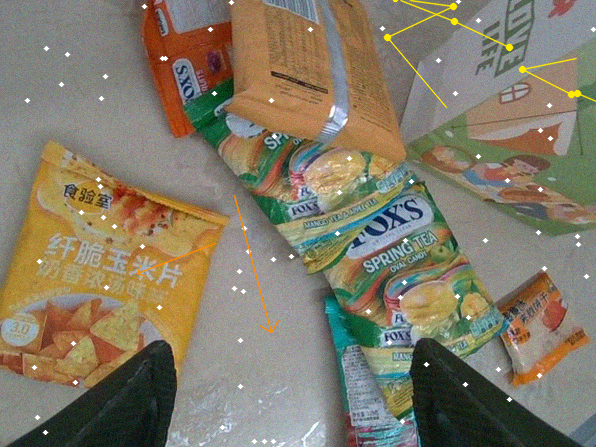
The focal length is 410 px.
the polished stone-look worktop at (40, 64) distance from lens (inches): 11.6
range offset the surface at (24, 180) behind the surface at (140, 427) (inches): 7.8
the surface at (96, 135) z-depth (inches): 11.9
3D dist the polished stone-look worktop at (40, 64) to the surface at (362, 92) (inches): 9.5
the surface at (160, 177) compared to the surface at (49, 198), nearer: surface at (49, 198)
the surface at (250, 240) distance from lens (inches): 13.0
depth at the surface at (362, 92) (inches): 11.8
